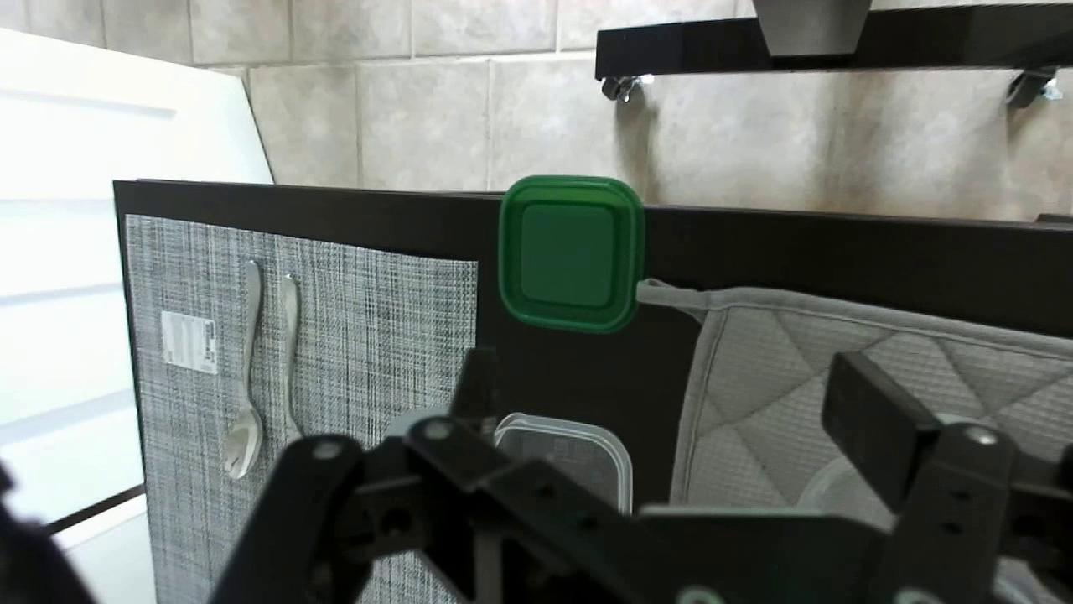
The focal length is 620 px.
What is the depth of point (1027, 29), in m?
0.732
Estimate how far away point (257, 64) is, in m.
1.366
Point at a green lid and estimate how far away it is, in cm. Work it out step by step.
Pixel: (572, 216)
Edges: (568, 329), (573, 176)
Span in the image = sqrt((573 - 568)**2 + (329 - 176)**2) = 153 px
Actual span ~ 8.9 cm
Depth = focal length * actual span / span in the image = 620 * 8.9 / 153 = 36.1 cm
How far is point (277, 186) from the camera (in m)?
0.439
